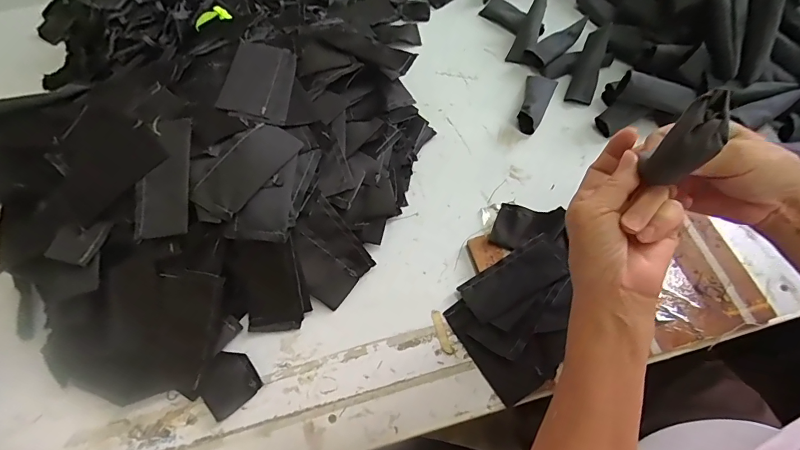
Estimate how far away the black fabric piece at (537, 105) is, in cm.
56.0
